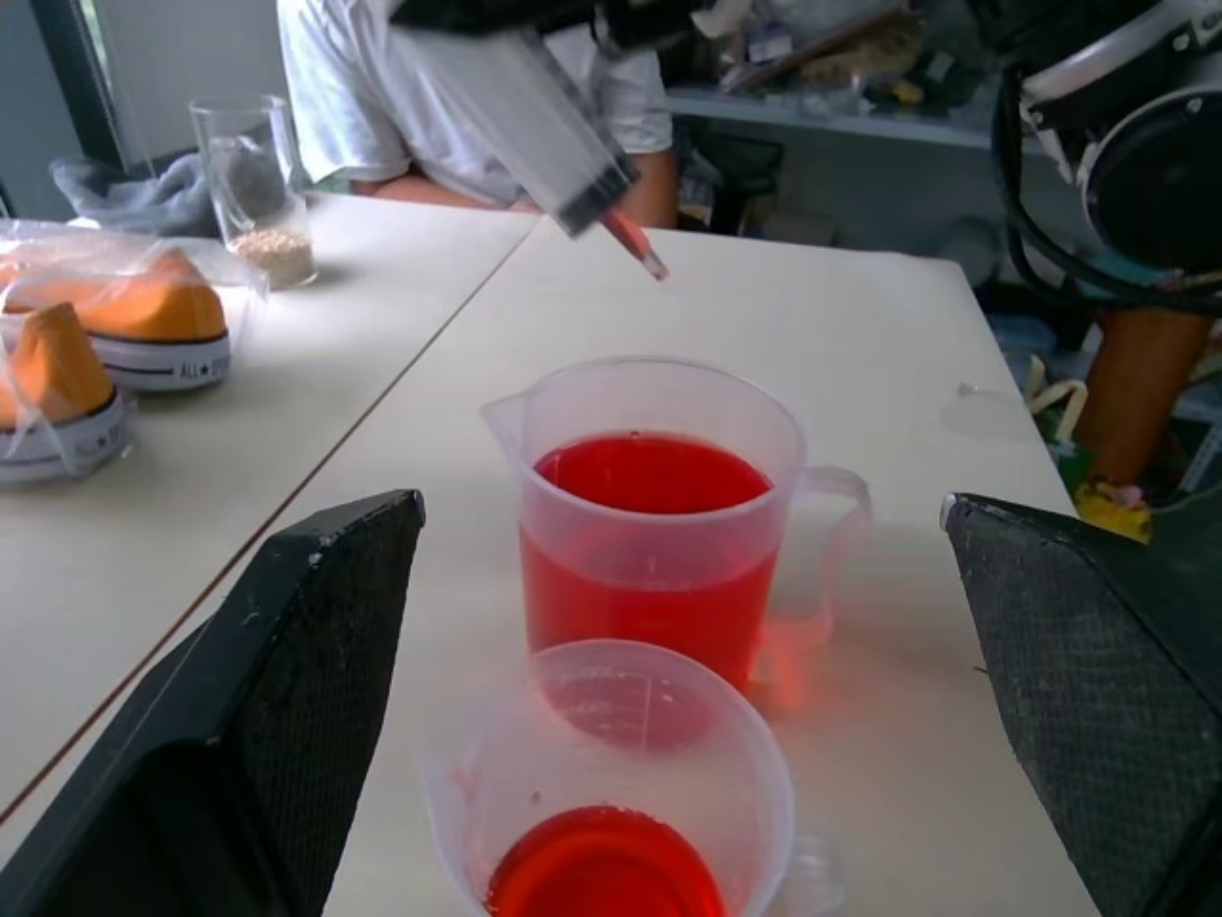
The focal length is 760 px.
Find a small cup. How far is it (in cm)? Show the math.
Pixel: (249, 144)
Edge pixels: (213, 198), (294, 185)
Apparent size = sqrt((294 - 213)^2 + (198 - 185)^2) = 82 px
Physical size: about 5.6 cm
Depth = focal length * physical size / apparent size = 760 * 5.6 / 82 = 51.9 cm
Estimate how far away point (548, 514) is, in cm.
20.9
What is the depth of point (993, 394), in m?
0.47
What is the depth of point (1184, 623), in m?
0.06
